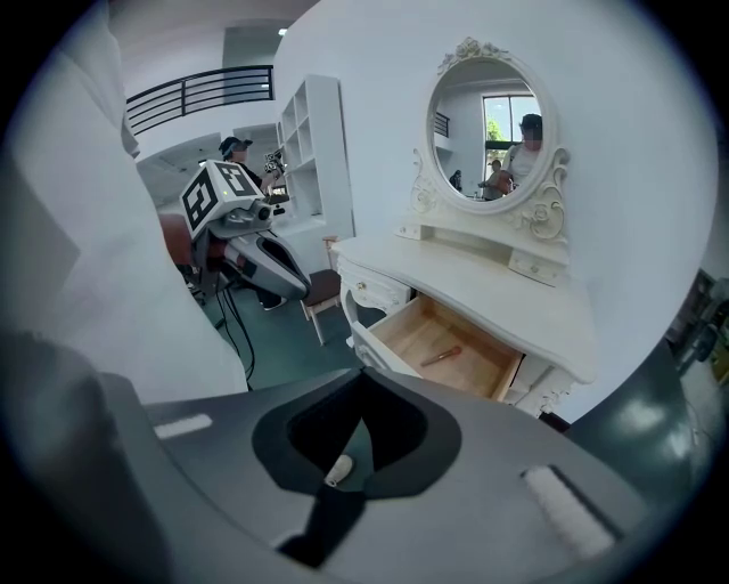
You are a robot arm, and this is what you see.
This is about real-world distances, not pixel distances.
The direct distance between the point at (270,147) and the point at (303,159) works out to 313.8 cm.
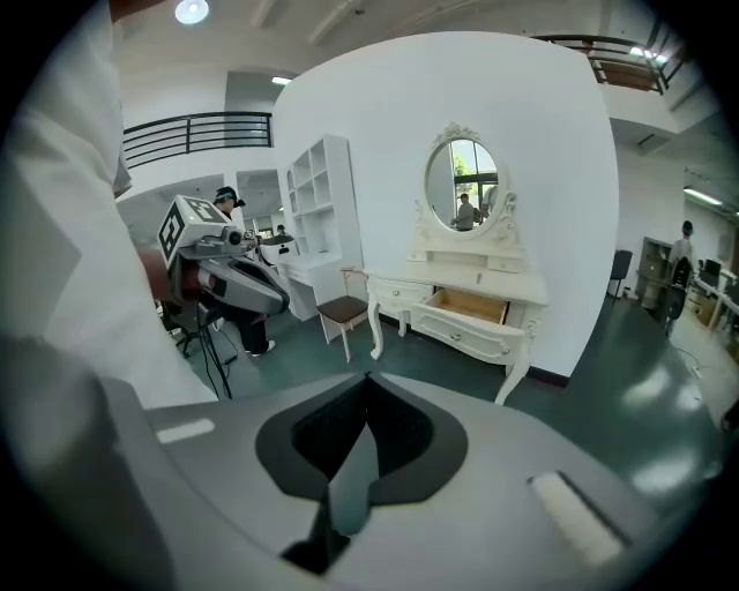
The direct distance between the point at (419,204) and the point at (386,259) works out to 59.4 cm.
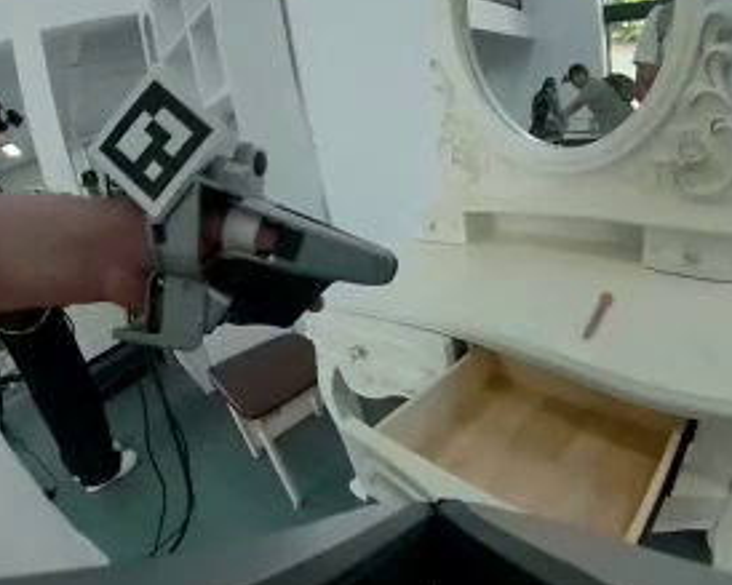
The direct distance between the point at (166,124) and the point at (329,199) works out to 138.0 cm.
